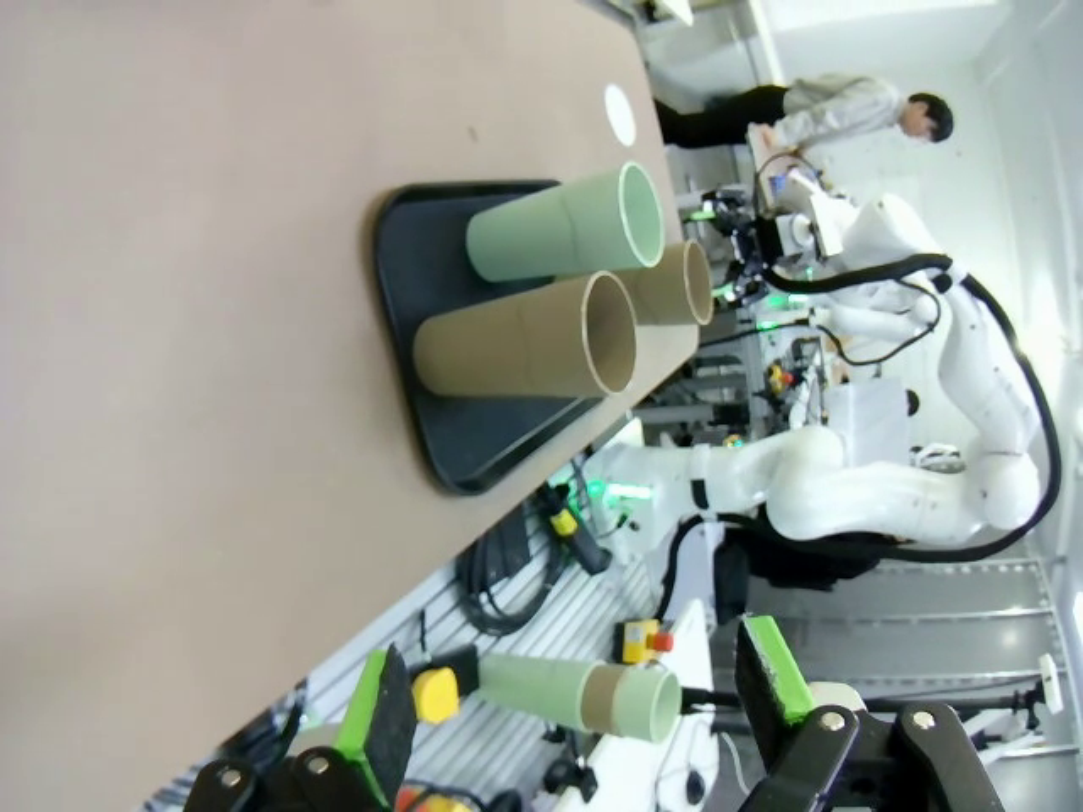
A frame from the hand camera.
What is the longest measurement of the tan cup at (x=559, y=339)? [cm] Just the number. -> 17
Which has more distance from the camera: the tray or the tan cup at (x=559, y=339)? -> tray
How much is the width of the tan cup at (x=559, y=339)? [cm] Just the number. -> 7
